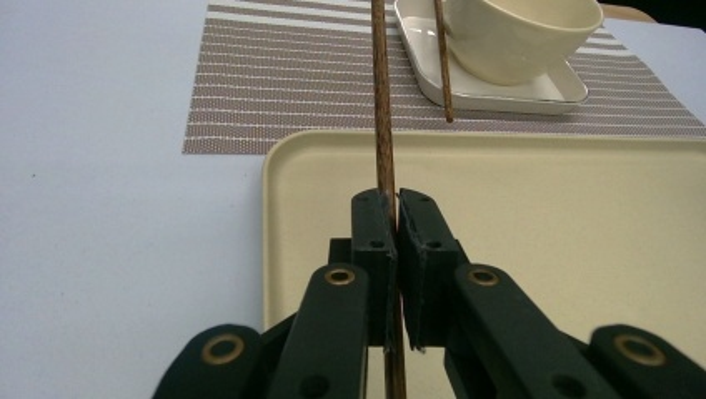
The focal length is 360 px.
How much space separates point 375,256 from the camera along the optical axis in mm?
77

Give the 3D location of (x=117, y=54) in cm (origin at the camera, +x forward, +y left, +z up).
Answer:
(25.2, 16.6, 10.2)

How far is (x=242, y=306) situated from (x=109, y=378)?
54 millimetres

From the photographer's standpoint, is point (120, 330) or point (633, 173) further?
point (633, 173)

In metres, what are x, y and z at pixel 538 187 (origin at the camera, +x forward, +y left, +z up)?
(0.241, -0.124, 0.008)

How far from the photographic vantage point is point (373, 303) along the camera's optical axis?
0.08 m

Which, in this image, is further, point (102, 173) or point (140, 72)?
point (140, 72)

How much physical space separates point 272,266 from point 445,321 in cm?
10.8

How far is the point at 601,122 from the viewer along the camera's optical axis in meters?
0.31

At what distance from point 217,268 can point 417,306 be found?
0.398 feet

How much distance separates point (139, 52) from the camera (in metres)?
0.26

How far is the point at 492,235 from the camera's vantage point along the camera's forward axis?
21.0 cm

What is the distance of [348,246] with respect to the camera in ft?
0.29

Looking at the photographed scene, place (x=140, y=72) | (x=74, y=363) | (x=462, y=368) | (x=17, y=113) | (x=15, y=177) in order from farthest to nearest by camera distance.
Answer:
1. (x=140, y=72)
2. (x=17, y=113)
3. (x=15, y=177)
4. (x=74, y=363)
5. (x=462, y=368)

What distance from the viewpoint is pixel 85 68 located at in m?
0.24

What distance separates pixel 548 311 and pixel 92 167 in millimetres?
254

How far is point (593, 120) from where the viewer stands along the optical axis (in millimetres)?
306
